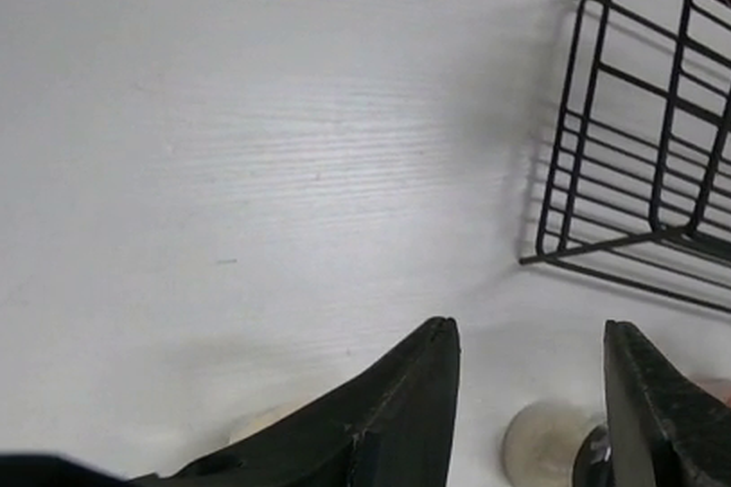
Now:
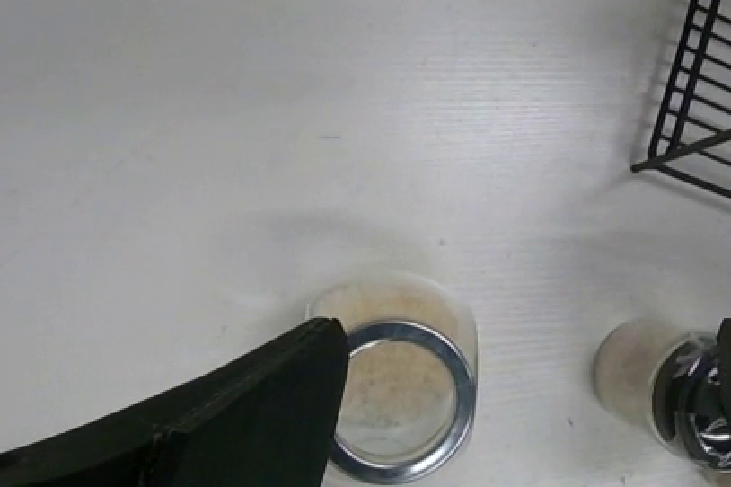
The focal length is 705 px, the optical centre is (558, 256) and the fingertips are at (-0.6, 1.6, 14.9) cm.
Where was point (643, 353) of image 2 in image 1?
[555, 437]
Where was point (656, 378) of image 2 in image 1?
[574, 463]
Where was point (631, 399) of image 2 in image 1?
[547, 481]
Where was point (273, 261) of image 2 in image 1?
[176, 393]
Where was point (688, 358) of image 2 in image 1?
[601, 444]
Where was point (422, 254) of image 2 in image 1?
[330, 367]
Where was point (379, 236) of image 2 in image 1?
[286, 354]
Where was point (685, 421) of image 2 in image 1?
out of view
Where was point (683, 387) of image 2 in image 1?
[602, 472]
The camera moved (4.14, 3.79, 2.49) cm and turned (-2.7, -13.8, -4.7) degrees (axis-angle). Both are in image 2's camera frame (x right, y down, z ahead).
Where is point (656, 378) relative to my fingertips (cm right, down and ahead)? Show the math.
Match in image 1: (574, 463)
Lens distortion: small
With the camera's turn undone = (574, 463) rotated by (2.7, 13.8, 4.7) degrees = (730, 441)
Shift in x = 730 - 656 = 74 px
Pixels from centre = 730 - 558 = 172 px
Depth = (focal length · move right - pixels from centre · move ahead) / shift = (705 · 4.14 - 172 · 2.49) / 74 = (2918.7 - 428.28) / 74 = 2490.42 / 74 = 33.7 cm
Right of the camera = (x - centre x) · depth / focal length = (656 - 558) · 33.7 / 705 = 4.7 cm
Down from the camera = (y - centre y) · depth / focal length = (378 - 256) · 33.7 / 705 = 5.8 cm
From the fingertips = (right, down, depth) - fingertips = (4.7, 5.8, 33.7) - (-0.6, 1.6, 14.9) = (5.3, 4.2, 18.8) cm
Between the fingers? no
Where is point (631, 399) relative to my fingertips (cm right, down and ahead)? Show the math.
Match in image 1: (547, 481)
Lens distortion: small
With the camera's turn undone = (547, 481) rotated by (2.7, 13.8, 4.7) degrees = (701, 455)
Shift in x = 701 - 631 = 70 px
Pixels from centre = 701 - 558 = 143 px
Depth = (focal length · move right - pixels from centre · move ahead) / shift = (705 · 4.14 - 143 · 2.49) / 70 = (2918.7 - 356.07) / 70 = 2562.63 / 70 = 36.6 cm
Right of the camera = (x - centre x) · depth / focal length = (631 - 558) · 36.6 / 705 = 3.8 cm
Down from the camera = (y - centre y) · depth / focal length = (399 - 256) · 36.6 / 705 = 7.4 cm
From the fingertips = (right, down, depth) - fingertips = (3.8, 7.4, 36.6) - (-0.6, 1.6, 14.9) = (4.4, 5.8, 21.7) cm
Between the fingers? no
